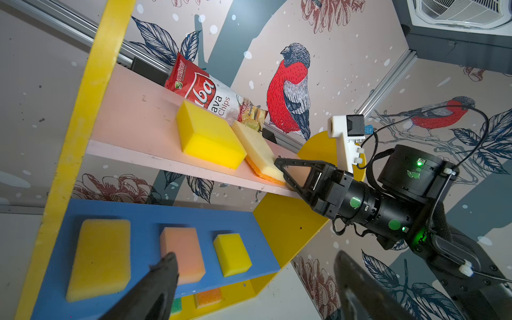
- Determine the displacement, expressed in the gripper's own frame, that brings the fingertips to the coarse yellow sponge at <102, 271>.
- 0.227 metres to the left / 0.178 metres down / 0.110 metres forward
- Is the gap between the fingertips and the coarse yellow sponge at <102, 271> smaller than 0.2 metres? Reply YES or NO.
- NO
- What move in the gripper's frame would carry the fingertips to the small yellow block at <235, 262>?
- 0.041 metres to the left / 0.306 metres down / 0.209 metres forward
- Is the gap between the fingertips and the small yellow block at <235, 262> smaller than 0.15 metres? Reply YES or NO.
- NO
